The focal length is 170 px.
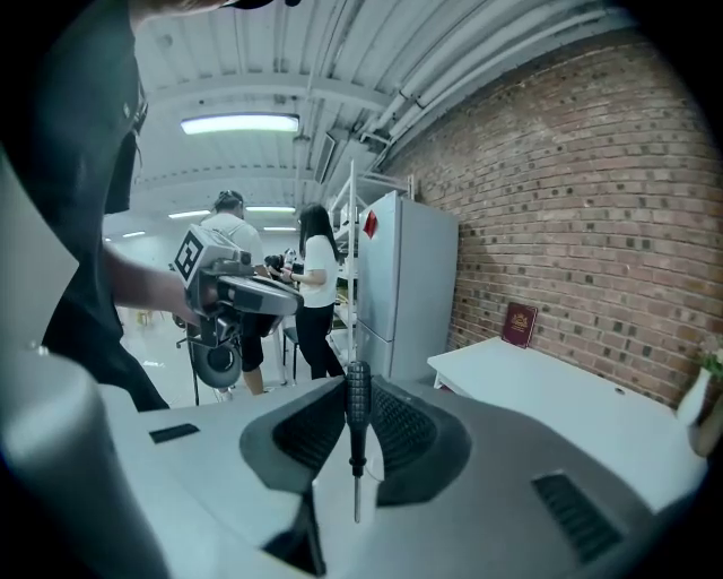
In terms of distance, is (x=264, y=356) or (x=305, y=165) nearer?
(x=264, y=356)

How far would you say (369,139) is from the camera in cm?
158.4

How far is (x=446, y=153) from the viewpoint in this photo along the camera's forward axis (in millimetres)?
1103

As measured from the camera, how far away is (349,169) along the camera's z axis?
211.9 centimetres

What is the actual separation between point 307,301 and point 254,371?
2.004 feet

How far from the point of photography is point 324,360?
4.146 feet

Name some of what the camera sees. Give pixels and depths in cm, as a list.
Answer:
- screwdriver [357,421]: 9.9 cm

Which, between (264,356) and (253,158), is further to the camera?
(253,158)

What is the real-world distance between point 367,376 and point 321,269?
97.2 centimetres

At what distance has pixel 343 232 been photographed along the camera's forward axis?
1.489 metres

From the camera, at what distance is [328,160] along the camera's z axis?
1.942m

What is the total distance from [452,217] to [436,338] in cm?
84.4

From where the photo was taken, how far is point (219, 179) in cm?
201.5

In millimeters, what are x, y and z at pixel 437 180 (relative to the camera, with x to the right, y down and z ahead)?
(645, -933, 1245)

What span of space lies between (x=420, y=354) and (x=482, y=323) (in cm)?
46.4

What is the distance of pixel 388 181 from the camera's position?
1420mm

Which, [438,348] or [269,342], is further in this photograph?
[269,342]

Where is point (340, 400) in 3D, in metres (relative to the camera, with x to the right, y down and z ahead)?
(-0.014, 0.072, 0.099)
